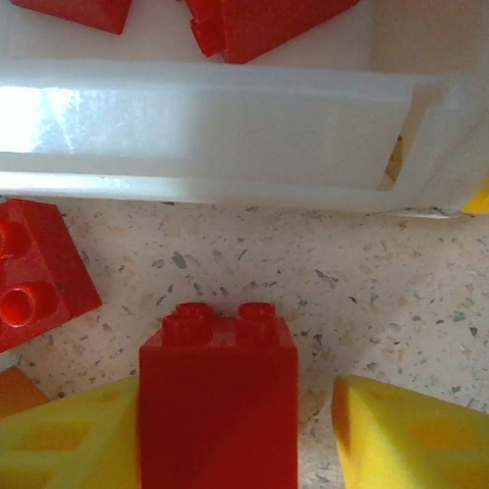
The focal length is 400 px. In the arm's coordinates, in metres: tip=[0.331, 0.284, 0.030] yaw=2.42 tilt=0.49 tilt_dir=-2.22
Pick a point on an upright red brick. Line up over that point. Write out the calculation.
Upright red brick: at (217, 402)
Where the gripper would land: (242, 396)
Gap right in the picture ≈ -0.004 m
Gap up in the picture ≈ 0.005 m
Picture right, in the arm's axes = (cos(yaw), sin(yaw)) = (cos(2.42), sin(2.42)) = (-0.751, 0.661)
Picture up, in the arm's axes = (-sin(yaw), cos(yaw)) = (-0.661, -0.751)
Move = gap right × picture right + gap up × picture up = -0.004 × (-0.751, 0.661) + 0.005 × (-0.661, -0.751) = (0.000, -0.006) m
New position = tip + move = (0.331, 0.284) + (0.000, -0.006) = (0.331, 0.278) m
Length of the move = √(0.000² + (-0.006)²) = 0.006 m
Lined up to begin with (within 0.02 m)? 0.006 < 0.02, so yes
